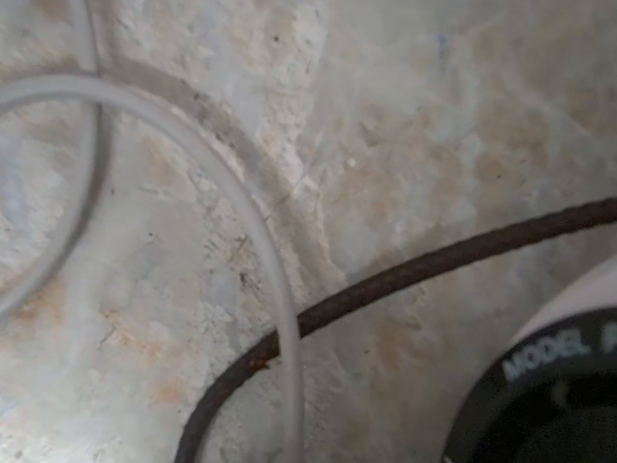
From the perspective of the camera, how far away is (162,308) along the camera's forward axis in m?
0.094

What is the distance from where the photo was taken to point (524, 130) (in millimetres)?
106

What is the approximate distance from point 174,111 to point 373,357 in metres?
0.066

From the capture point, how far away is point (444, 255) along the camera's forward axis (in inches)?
3.98

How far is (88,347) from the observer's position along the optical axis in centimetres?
9.1

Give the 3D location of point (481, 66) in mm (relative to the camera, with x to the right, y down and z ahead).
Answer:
(35, -31, 105)

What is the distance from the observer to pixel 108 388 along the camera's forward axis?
0.300ft

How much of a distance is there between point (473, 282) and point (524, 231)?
0.55 inches

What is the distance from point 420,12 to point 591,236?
0.189ft

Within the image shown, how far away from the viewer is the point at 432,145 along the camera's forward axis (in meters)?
0.103

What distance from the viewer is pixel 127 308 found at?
93 mm

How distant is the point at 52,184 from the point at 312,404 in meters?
0.072

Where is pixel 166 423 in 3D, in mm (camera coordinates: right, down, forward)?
(-32, 40, 93)

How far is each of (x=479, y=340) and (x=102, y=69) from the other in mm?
98

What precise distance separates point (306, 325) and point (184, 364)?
28 mm

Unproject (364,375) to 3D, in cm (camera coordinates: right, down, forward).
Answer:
(1.2, 3.0, 9.9)

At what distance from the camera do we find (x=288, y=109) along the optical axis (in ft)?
0.327

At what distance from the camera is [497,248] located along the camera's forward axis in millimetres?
103
